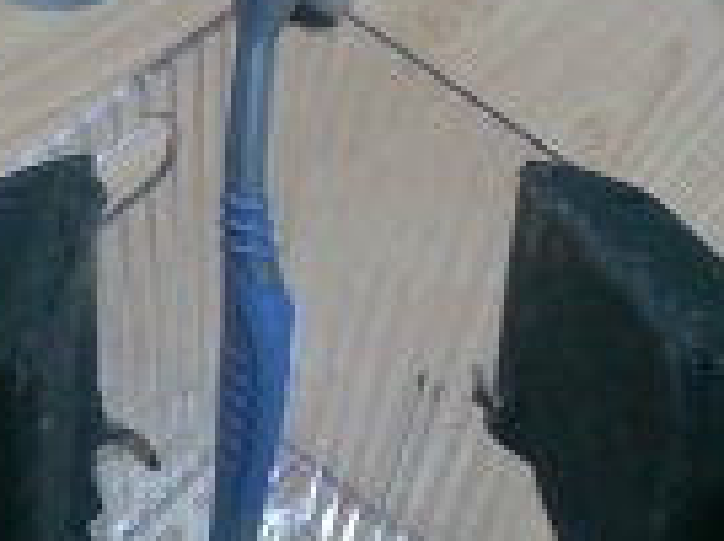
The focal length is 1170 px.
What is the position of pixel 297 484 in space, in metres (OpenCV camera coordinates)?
(-0.015, 0.047, 0.260)

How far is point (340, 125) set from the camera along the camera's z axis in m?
0.198

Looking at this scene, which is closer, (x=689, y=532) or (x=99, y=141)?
(x=689, y=532)

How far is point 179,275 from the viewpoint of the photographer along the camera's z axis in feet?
0.686

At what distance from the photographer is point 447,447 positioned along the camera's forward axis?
0.231 meters

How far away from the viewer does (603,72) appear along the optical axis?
14.38 inches

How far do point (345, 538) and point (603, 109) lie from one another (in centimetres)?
16.3

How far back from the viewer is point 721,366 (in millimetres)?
78

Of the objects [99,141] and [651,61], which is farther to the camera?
[651,61]

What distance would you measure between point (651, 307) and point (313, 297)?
5.84 inches

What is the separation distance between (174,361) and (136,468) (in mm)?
36

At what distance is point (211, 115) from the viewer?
19.0 cm

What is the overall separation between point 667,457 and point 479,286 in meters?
0.120

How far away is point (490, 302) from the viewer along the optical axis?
0.657ft

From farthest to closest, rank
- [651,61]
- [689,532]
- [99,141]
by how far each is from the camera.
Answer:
[651,61], [99,141], [689,532]

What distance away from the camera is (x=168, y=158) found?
18.7 cm

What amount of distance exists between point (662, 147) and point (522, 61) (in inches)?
1.94

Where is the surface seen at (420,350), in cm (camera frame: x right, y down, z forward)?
(1.0, 1.5, 21.9)

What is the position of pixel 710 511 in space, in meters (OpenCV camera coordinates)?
(0.022, 0.016, 0.081)

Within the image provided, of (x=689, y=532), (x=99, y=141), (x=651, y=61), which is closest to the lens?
(x=689, y=532)

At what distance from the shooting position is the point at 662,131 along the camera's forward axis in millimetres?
352
